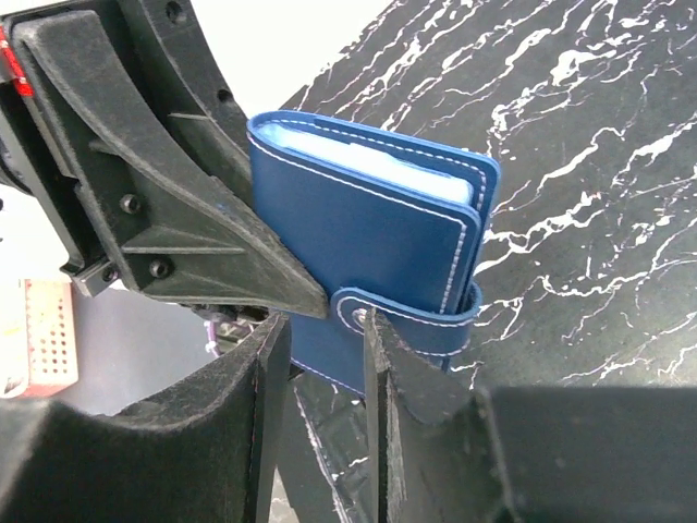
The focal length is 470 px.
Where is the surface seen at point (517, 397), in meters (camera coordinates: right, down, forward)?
(0.013, 0.010, 0.035)

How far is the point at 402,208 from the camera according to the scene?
0.414 ft

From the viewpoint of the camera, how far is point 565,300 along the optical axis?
1.306ft

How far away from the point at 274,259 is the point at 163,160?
47 millimetres

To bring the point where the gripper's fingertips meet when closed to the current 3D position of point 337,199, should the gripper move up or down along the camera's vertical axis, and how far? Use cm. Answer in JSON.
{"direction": "up", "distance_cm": 3.7}

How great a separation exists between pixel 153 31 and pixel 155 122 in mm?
34

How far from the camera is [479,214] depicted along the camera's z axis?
0.428 ft

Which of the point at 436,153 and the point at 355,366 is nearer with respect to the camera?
the point at 436,153

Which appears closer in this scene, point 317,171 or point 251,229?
point 317,171

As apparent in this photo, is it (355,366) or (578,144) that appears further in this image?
(578,144)

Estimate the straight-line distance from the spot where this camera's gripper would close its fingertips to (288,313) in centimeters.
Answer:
3.4

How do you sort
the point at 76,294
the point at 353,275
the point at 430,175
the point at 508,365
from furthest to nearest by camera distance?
the point at 76,294 > the point at 508,365 > the point at 353,275 > the point at 430,175

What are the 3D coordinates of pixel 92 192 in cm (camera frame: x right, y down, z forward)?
(-8.5, -2.3, 15.6)

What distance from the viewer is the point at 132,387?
647mm

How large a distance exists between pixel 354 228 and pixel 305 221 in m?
0.018

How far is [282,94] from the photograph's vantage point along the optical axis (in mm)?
676

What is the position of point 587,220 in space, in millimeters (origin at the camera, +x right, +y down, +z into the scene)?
(208, -35, 409)

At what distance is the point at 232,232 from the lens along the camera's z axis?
0.159m

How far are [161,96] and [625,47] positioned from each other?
0.447 m

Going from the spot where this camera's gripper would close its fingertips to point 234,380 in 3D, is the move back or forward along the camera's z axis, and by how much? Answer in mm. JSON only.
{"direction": "back", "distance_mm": 61}

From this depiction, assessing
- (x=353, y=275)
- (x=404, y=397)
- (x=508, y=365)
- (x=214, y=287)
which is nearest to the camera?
(x=404, y=397)

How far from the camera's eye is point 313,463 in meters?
0.470

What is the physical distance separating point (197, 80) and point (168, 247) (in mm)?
61

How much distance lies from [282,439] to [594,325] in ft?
1.061

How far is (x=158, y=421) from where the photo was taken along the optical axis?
63 millimetres

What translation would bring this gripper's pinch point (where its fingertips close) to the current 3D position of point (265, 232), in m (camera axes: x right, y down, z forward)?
(-0.020, -0.029, 0.008)

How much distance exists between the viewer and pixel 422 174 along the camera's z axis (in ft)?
0.427
